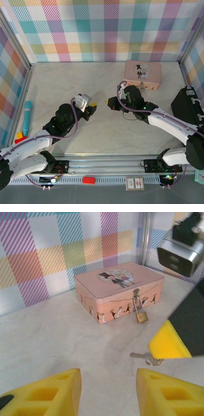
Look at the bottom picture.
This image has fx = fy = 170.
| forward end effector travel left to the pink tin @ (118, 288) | 38.7 centimeters |
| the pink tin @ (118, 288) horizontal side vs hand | right |
